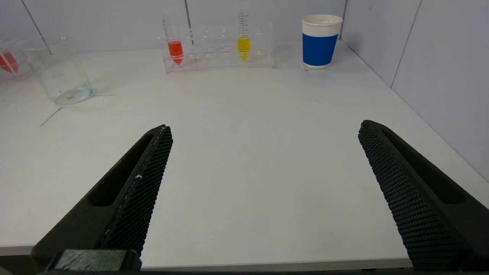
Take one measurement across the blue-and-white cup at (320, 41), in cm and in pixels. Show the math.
Real size ≈ 6.4 cm
Opposite edges: (302, 41), (335, 41)
Size in pixels = 335 − 302 = 33 px
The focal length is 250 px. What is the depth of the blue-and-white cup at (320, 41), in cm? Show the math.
Depth = focal length × real size ÷ size in pixels = 250 × 6.4 ÷ 33 = 48.5 cm
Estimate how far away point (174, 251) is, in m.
0.226
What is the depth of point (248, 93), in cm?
45.3
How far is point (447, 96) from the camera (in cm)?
32.3
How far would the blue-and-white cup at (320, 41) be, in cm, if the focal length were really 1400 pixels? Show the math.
Depth = focal length × real size ÷ size in pixels = 1400 × 6.4 ÷ 33 = 271.5 cm
